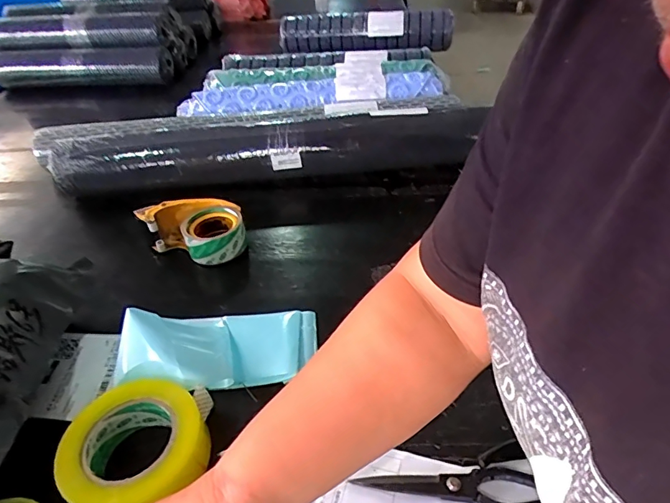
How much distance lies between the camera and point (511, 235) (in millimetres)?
254

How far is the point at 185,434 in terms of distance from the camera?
419mm

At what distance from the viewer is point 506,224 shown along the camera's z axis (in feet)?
0.84

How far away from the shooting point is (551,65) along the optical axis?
216mm

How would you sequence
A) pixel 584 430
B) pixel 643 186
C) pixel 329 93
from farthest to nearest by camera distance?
pixel 329 93, pixel 584 430, pixel 643 186

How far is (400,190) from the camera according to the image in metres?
0.79

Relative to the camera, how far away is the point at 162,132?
2.643 ft

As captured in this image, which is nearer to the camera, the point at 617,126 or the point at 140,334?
the point at 617,126

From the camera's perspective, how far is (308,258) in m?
0.65

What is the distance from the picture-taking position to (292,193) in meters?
0.80

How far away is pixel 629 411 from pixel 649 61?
0.466 feet

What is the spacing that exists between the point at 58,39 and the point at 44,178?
693 millimetres

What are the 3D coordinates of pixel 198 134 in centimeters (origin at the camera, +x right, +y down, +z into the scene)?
(-23.4, -20.0, 79.1)

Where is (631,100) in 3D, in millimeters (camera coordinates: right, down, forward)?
(121, -62, 188)

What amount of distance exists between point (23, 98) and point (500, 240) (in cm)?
146.4

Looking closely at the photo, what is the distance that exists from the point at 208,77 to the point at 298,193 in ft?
1.38

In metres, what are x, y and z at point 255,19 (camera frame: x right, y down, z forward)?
(-0.314, -0.919, 1.832)

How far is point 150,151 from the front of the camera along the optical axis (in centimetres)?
79.4

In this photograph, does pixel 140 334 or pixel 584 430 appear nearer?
pixel 584 430

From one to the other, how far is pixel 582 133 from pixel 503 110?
0.06 metres

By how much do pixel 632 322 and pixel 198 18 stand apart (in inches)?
66.79

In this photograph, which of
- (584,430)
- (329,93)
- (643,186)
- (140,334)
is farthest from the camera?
(329,93)

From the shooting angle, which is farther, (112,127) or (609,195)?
(112,127)
